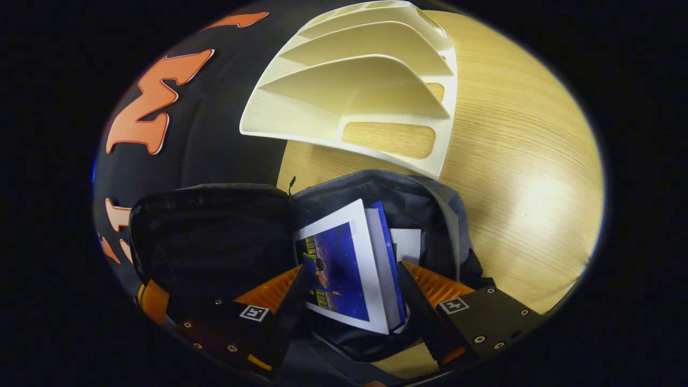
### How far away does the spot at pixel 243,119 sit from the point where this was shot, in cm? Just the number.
20

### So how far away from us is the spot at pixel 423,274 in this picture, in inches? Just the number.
4

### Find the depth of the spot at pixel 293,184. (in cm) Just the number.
48

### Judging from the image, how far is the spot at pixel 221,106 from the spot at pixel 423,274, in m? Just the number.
0.61

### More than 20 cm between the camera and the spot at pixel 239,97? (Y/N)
Y

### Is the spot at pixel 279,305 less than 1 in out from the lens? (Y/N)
N

